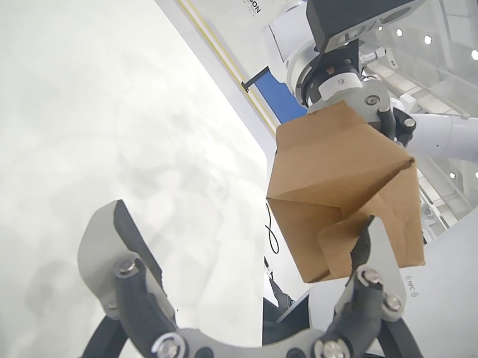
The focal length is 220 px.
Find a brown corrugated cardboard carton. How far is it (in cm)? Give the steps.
Location: (338, 172)
Endpoints: (268, 201), (416, 177)
Size in pixels = √((416 − 268)² + (201 − 177)²) = 150 px
Physical size ≈ 8.0 cm
Distance from the camera = focal length × physical size / size in pixels = 220 × 8.0 / 150 = 11.7 cm
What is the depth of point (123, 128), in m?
0.28
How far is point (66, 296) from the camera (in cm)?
16.6
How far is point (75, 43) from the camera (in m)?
0.26
